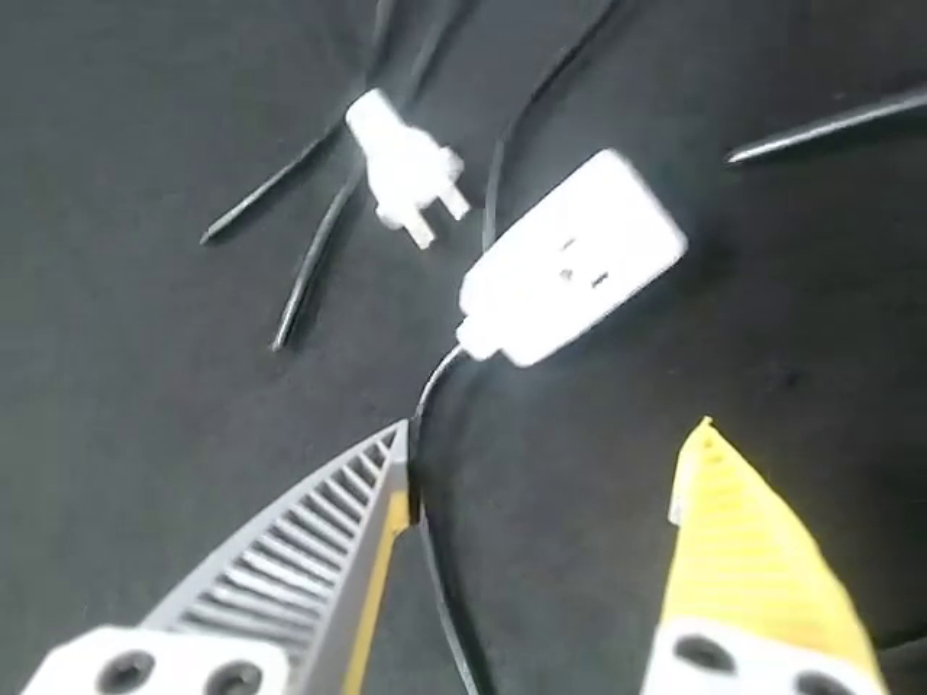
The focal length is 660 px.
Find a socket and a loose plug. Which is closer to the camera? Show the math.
Socket: at (580, 267), depth: about 16.0 cm
Loose plug: at (403, 173), depth: about 19.0 cm
Depths: 16.0 < 19.0
Closer to the camera: socket
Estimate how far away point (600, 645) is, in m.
0.173
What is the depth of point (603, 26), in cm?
18.7
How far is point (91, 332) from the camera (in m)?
0.244
